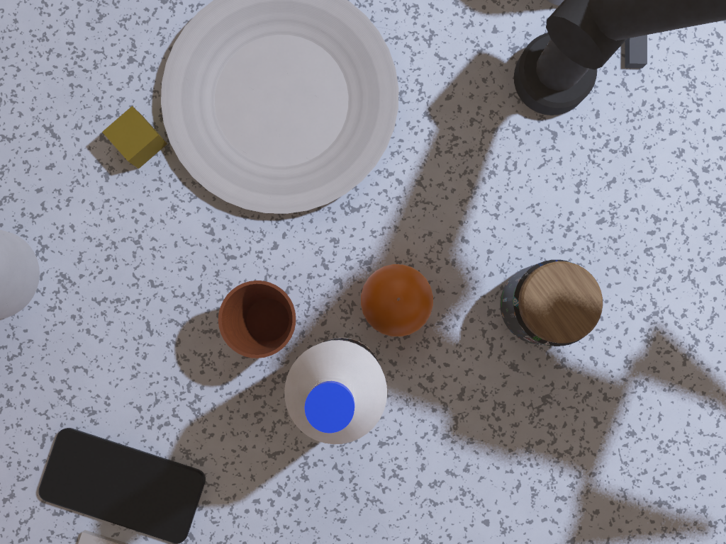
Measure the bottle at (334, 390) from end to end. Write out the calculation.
Physical size: about 7.4 cm
Opposite edges: (315, 345), (356, 439)
Apparent size = sqrt((356 - 315)^2 + (439 - 345)^2) = 103 px
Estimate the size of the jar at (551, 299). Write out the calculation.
Physical size: about 7.3 cm
Opposite edges: (551, 260), (551, 345)
Apparent size = 345 - 260 = 85 px
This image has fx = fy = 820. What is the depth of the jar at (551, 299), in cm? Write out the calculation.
Depth = focal length * physical size / apparent size = 820 * 7.3 / 85 = 70.4 cm
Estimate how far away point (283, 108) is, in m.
0.807
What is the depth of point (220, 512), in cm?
78.5
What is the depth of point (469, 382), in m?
0.793
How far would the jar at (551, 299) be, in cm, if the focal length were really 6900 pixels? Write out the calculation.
Depth = focal length * physical size / apparent size = 6900 * 7.3 / 85 = 592.6 cm
